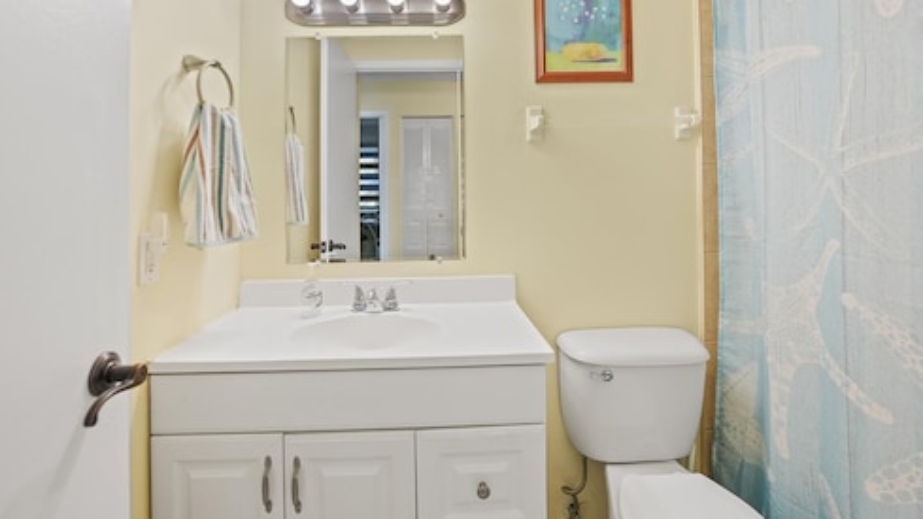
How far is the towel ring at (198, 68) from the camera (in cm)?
127.7
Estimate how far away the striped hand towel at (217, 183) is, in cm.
124.2
